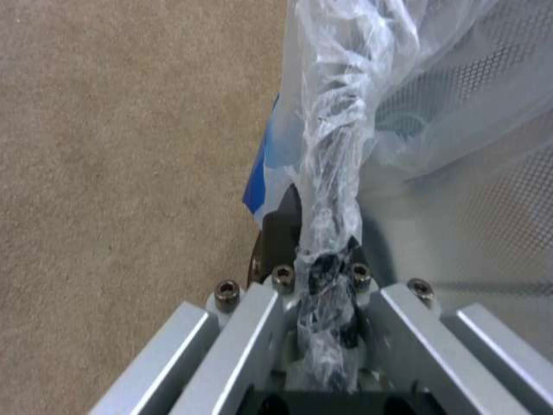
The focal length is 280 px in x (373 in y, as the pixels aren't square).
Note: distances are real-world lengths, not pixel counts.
Prompt: How far is pixel (58, 238) away from pixel (429, 254)?
Response: approx. 16.7in

Prompt: Give me the depth of pixel (24, 97).
Response: approx. 14.9in

Prompt: Which is further into the scene, pixel (163, 241) or pixel (436, 213)?
Response: pixel (163, 241)

Prompt: how much deeper in the frame is pixel (58, 238) than pixel (429, 254)
Response: approx. 4.1in

Prompt: Pixel (129, 189) closer than pixel (430, 167)?
Response: nope

Prompt: Please compute the straight-line distance between pixel (163, 241) and pixel (24, 97).
Response: approx. 9.4in

Prompt: Distance of pixel (129, 189) relative to pixel (430, 167)?
Response: approx. 14.9in

